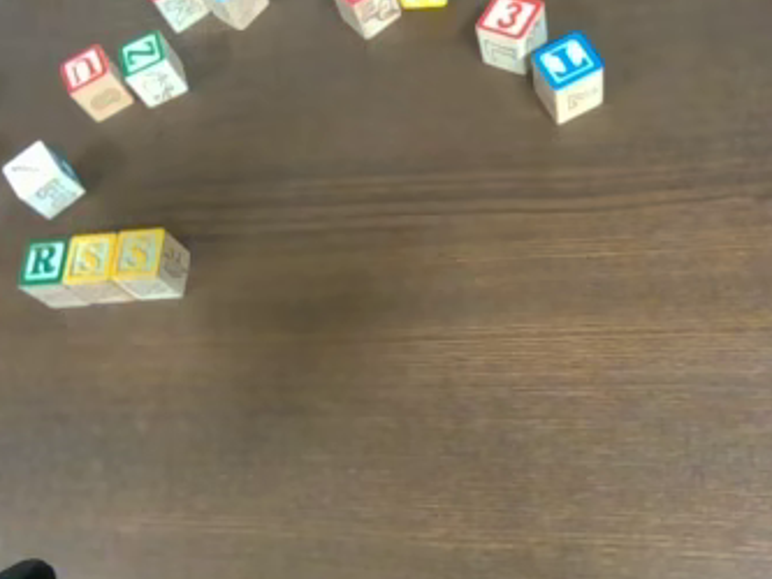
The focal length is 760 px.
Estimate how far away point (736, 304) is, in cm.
37.6
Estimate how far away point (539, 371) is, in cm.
38.5
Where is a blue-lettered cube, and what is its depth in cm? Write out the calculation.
Pixel: (564, 61)
Edge pixels: (552, 41), (586, 110)
Apparent span = √((586 - 552)² + (110 - 41)²) = 77 px
True span ≈ 4.2 cm
Depth = focal length × true span / apparent span = 760 × 4.2 / 77 = 41.5 cm
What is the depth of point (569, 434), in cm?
37.0
